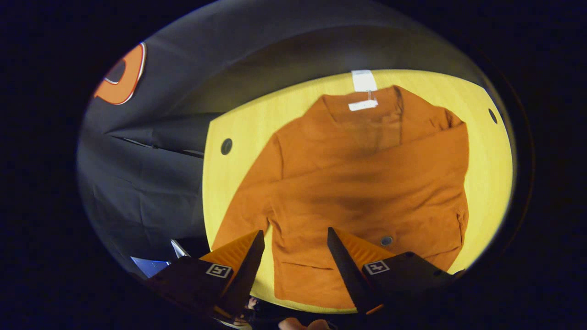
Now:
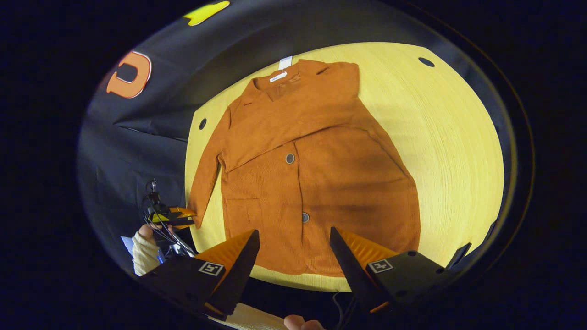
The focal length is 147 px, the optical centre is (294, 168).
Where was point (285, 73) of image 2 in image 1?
[375, 102]
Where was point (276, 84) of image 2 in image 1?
[361, 117]
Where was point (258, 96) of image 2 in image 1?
[334, 133]
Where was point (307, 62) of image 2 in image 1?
[407, 94]
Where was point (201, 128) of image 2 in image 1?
[224, 152]
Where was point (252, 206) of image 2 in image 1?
[322, 275]
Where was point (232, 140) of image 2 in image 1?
[292, 197]
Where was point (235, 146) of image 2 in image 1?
[300, 208]
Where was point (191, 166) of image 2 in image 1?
[213, 202]
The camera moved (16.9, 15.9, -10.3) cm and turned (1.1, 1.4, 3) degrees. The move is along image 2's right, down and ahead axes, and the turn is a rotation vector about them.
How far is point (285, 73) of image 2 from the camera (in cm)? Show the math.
Same point in image 1: (375, 102)
Lens distortion: too large to triangulate
Depth ≈ 34.0 cm
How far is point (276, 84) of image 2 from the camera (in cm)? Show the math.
Same point in image 1: (361, 117)
Lens distortion: too large to triangulate
Depth ≈ 35.7 cm
